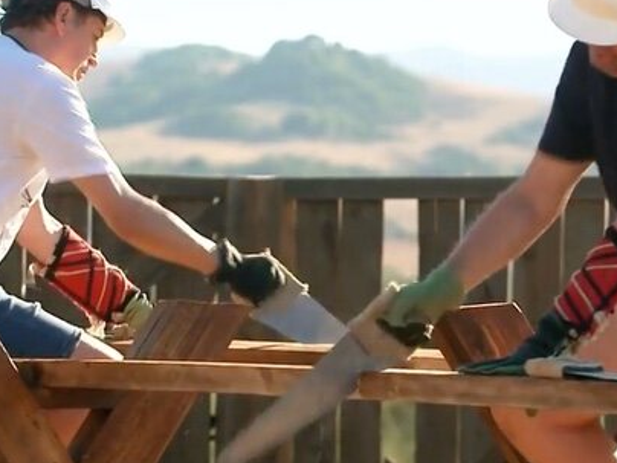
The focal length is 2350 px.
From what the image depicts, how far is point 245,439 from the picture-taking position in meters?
4.81

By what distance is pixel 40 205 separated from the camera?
621 centimetres

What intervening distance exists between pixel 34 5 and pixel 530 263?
239 centimetres

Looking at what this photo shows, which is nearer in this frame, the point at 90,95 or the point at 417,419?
the point at 417,419

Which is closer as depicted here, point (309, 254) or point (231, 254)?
point (231, 254)

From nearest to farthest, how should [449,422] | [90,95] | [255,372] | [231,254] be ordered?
[255,372]
[231,254]
[449,422]
[90,95]

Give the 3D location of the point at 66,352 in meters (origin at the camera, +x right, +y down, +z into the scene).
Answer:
(-0.57, 0.29, 5.58)

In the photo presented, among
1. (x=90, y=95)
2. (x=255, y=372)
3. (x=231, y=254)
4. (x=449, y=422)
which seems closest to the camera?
(x=255, y=372)

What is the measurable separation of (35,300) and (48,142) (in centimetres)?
254

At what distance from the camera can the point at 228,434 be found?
7.94 meters

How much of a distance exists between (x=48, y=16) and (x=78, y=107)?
13.8 inches

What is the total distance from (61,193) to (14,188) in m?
2.21

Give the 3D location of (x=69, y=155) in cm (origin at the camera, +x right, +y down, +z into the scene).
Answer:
(-56, -18, 551)

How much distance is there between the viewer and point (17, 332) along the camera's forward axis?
18.4 ft

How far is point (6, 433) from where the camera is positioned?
5.17 metres

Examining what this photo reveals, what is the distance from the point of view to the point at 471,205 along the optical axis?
25.4 ft

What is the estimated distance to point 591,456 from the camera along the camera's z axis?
188 inches

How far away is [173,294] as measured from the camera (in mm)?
7979

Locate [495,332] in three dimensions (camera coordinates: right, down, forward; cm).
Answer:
(43, 23, 543)

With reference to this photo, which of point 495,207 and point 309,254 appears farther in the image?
point 309,254

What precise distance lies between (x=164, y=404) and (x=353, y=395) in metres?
0.77

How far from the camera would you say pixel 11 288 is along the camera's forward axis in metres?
7.88

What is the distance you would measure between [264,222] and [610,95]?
3047mm
